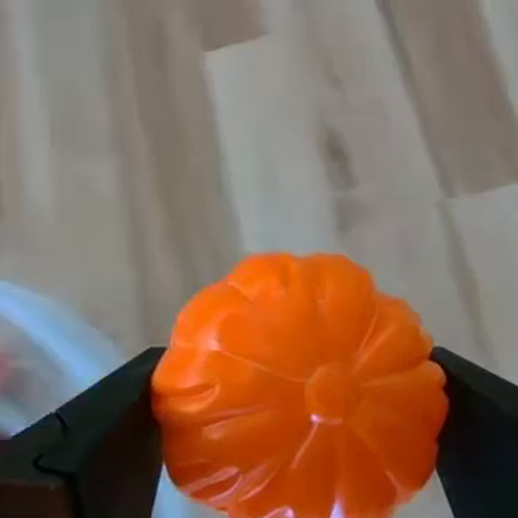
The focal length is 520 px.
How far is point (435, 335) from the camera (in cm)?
22.0
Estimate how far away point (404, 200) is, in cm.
23.1
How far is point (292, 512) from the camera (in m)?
0.081
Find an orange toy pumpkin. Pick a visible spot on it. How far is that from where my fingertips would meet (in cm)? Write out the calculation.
Where the fingertips would meet: at (305, 375), depth ≈ 11.0 cm
Orange toy pumpkin: at (302, 402), depth ≈ 8.1 cm
Ahead = object depth − fingertip depth = 8.1 − 11.0 = -2.9 cm
Right of the fingertips ≈ -0.3 cm
Down from the fingertips ≈ -0.1 cm
Distance = √(ahead² + right² + down²) = √((-2.9)² + (-0.3)² + (-0.1)²) = 2.9 cm
